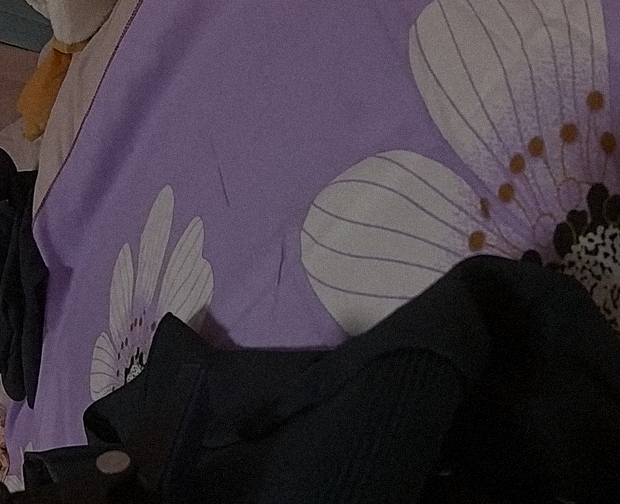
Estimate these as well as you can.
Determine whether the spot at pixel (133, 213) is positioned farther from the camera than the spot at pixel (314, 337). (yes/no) Yes.
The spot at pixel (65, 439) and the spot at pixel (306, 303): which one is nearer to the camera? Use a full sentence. Weighing the spot at pixel (65, 439) against the spot at pixel (306, 303) for camera distance, the nearer is the spot at pixel (306, 303).
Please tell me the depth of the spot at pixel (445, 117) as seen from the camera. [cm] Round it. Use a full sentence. The depth at the spot at pixel (445, 117) is 14 cm.
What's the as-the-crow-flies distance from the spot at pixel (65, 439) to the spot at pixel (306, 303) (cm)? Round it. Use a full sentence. The straight-line distance between the spot at pixel (65, 439) and the spot at pixel (306, 303) is 40 cm.
